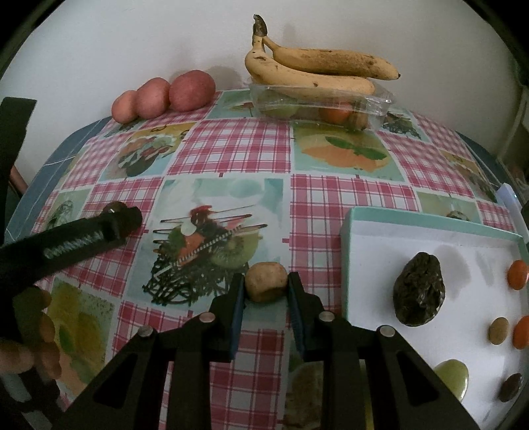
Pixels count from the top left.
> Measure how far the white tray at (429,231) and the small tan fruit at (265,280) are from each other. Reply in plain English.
In the real scene, the white tray and the small tan fruit are separated by 13.9 centimeters, point to point.
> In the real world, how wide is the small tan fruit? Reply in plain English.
From the image, the width of the small tan fruit is estimated at 2.3 centimeters.
